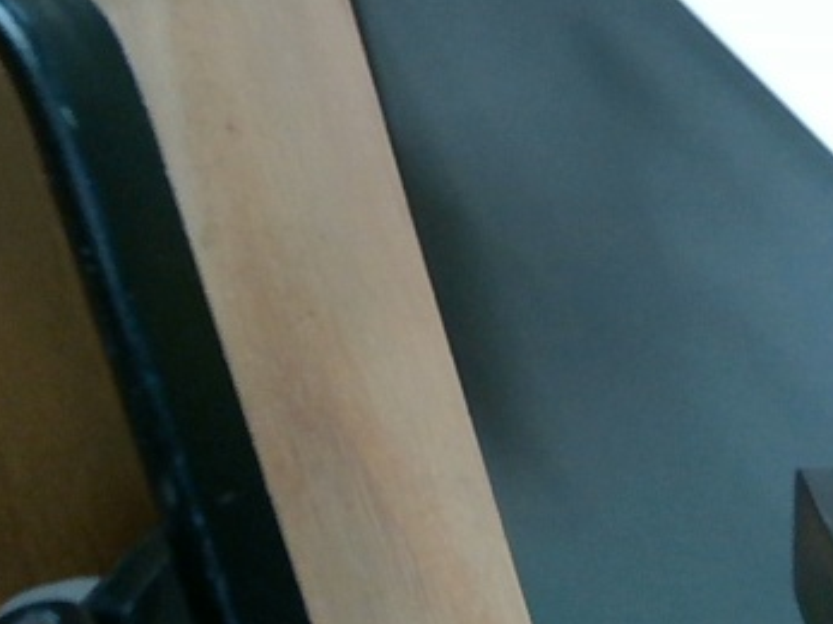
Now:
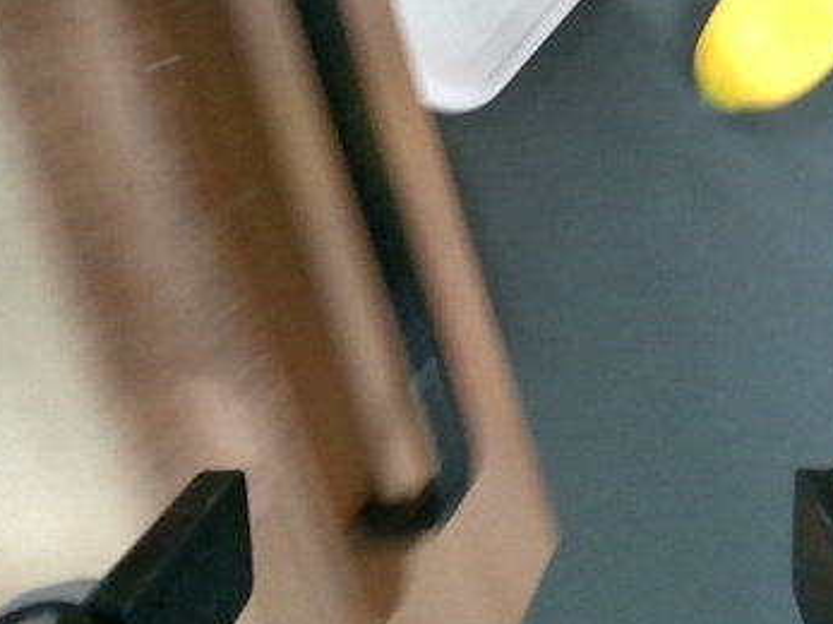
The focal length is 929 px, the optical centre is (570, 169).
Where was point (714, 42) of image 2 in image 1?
out of view
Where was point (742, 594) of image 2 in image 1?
out of view
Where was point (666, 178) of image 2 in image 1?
out of view
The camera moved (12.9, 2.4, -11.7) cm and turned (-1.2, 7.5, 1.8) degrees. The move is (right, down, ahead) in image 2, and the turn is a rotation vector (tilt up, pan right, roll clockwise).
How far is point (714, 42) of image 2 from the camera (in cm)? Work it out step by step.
Same point in image 1: out of view, so can't triangulate
Estimated depth ≈ 38.9 cm
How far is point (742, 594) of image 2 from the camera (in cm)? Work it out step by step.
Same point in image 1: out of view, so can't triangulate
Estimated depth ≈ 48.7 cm
